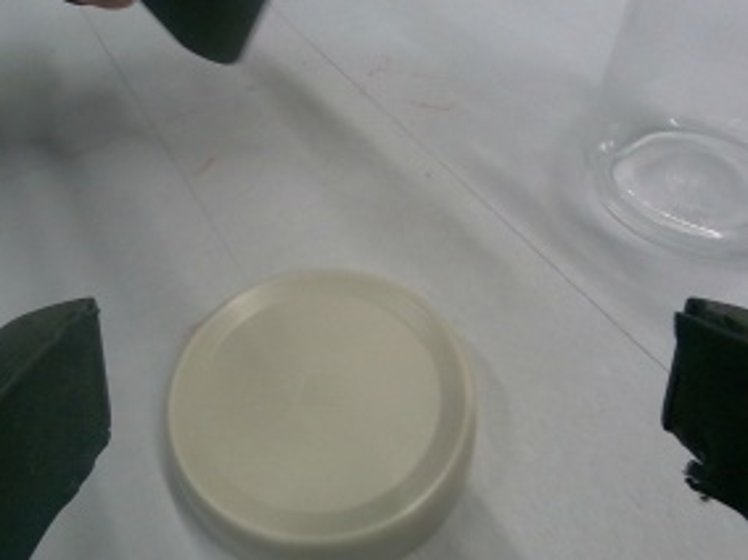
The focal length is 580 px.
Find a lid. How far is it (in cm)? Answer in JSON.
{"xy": [321, 418], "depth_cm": 14.6}
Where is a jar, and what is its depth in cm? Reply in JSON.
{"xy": [746, 114], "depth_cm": 23.9}
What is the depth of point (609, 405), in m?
0.16
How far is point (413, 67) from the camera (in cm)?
27.6
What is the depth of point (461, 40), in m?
0.29
